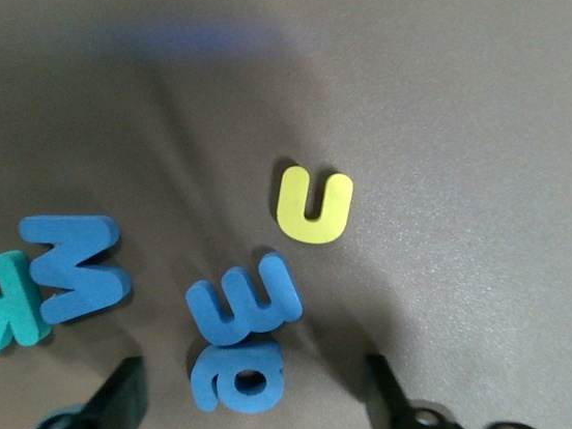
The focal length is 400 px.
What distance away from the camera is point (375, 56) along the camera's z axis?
0.135 metres

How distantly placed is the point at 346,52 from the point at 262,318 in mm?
95

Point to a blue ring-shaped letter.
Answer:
[237, 378]

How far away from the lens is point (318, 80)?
0.136 m

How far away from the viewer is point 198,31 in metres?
0.135

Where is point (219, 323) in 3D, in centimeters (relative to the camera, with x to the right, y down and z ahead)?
(-2.3, 3.8, 13.9)

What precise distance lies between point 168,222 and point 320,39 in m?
0.082

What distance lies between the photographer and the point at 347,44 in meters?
0.134

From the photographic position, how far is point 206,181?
0.460ft

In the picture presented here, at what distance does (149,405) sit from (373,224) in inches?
4.27

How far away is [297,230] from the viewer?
0.437ft

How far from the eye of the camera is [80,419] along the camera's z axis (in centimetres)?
10.9

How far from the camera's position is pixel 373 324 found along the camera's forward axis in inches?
5.71

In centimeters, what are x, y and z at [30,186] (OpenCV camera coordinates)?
(-9.2, -1.0, 14.2)

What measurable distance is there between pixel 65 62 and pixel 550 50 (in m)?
0.164
